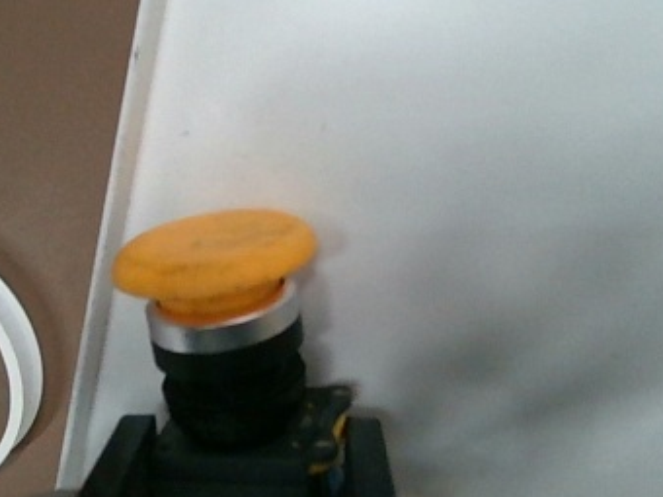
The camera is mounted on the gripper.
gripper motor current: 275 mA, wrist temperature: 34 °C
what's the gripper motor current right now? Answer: 275 mA
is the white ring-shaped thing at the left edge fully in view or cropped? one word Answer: cropped
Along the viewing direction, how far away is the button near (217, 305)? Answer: ~0.144 meters.
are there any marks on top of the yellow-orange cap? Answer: yes, faint dark smudges
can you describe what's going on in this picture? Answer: a push button with a wide yellow-orange mushroom-shaped cap, a silver collar and a black body sits at the gripper at the bottom of the view. behind it is a plain white surface with soft shadows. on the left there's a brown area with part of a white ring-shaped object.
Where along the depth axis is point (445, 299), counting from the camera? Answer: ~0.201 meters.
